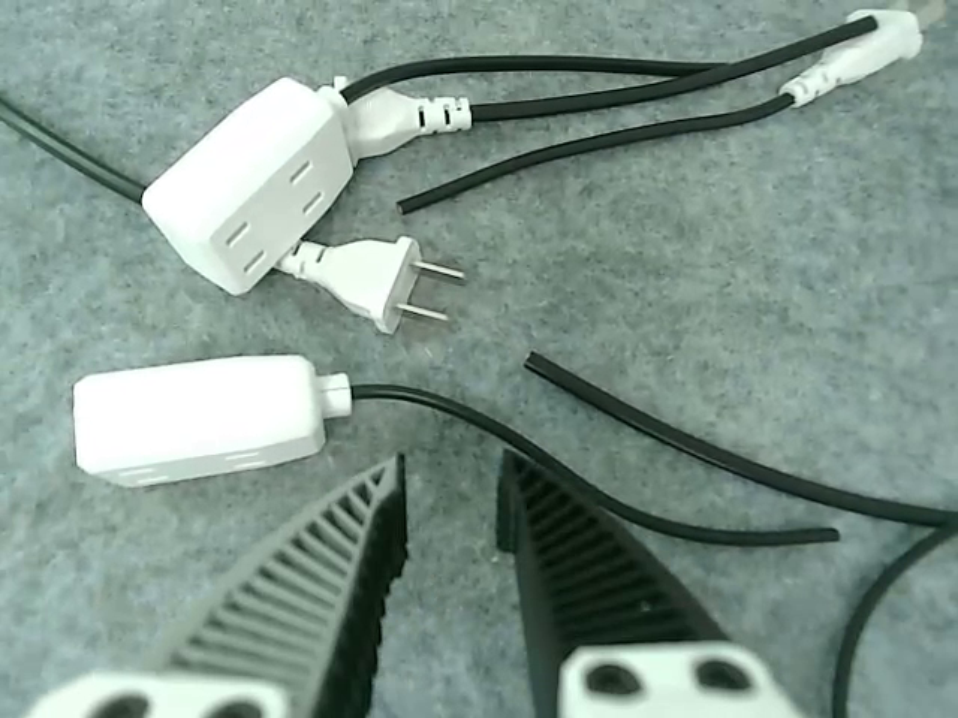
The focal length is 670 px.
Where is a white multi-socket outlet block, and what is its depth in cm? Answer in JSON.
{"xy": [247, 187], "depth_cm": 16.0}
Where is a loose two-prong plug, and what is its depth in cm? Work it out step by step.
Pixel: (374, 280)
Edge pixels: (350, 310), (392, 241)
Apparent size = sqrt((392 - 350)^2 + (310 - 241)^2) = 81 px
Actual size: about 2.1 cm
Distance from the camera = focal length * actual size / apparent size = 670 * 2.1 / 81 = 17.4 cm
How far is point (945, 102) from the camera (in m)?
0.226
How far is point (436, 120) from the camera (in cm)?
19.7
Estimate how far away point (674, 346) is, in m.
0.190
